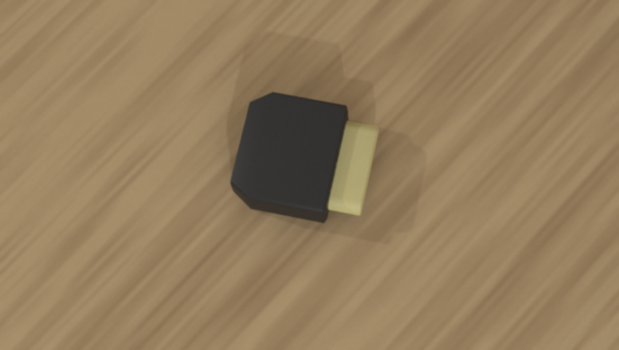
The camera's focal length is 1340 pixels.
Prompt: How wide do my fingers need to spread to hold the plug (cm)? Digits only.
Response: 3.8

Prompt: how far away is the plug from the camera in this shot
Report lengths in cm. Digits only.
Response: 37.9

